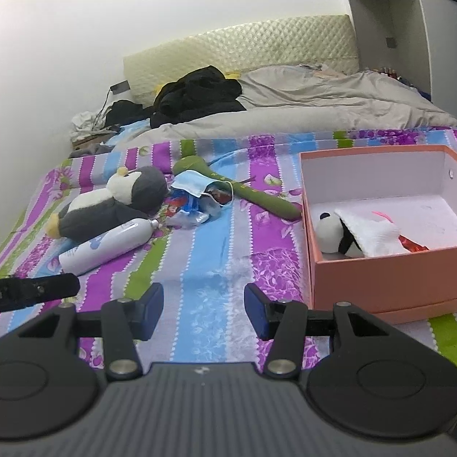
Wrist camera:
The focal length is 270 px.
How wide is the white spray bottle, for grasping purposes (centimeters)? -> 5.9 cm
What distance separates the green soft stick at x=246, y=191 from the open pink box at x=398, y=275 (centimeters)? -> 40.5 cm
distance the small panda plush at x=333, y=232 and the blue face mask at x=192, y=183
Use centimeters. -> 33.2 cm
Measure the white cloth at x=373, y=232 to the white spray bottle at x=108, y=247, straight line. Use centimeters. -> 48.2 cm
